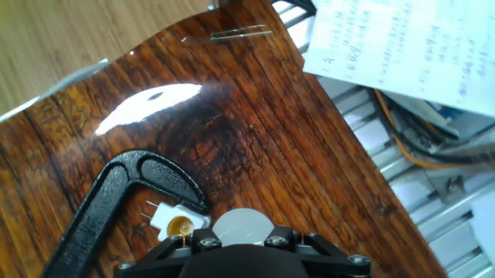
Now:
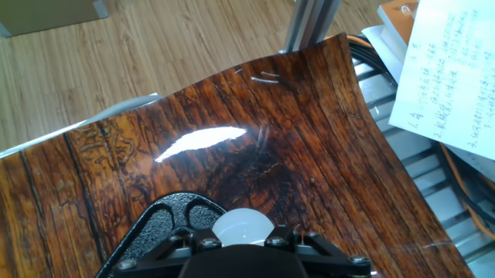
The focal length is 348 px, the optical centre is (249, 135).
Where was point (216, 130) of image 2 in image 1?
[160, 90]
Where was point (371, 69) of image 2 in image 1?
[304, 11]
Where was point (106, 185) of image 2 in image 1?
[68, 150]
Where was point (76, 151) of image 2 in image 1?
[37, 124]
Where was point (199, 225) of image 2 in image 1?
[151, 177]
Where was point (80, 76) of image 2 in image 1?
[64, 37]
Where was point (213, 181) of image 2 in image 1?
[162, 137]
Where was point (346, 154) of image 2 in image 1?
[281, 99]
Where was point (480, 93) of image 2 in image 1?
[391, 30]
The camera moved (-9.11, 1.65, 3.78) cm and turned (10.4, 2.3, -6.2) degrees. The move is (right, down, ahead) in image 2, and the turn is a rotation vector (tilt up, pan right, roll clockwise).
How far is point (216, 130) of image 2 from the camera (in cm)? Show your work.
In image 1: (160, 90)
Lens distortion: small
Without the rotation = (160, 90) rotated by (-10.4, -2.3, 6.2) degrees = (148, 143)
Shift in x = 148 - 216 = -68 px
Pixels from centre = 148 - 249 = -101 px
Depth = (focal length * move right - pixels from centre * move ahead) / shift = (348 * (-9.11) - (-101) * 3.78) / (-68) = (-3170.28 - (-381.78)) / (-68) = -2788.5 / (-68) = 41.0 cm
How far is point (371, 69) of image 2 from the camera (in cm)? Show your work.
In image 1: (304, 11)
Lens distortion: small
Without the rotation = (304, 11) rotated by (-10.4, -2.3, 6.2) degrees = (297, 84)
Shift in x = 297 - 371 = -74 px
Pixels from centre = 297 - 249 = 48 px
Depth = (focal length * move right - pixels from centre * move ahead) / shift = (348 * (-9.11) - 48 * 3.78) / (-74) = (-3170.28 - 181.44) / (-74) = -3351.72 / (-74) = 45.3 cm
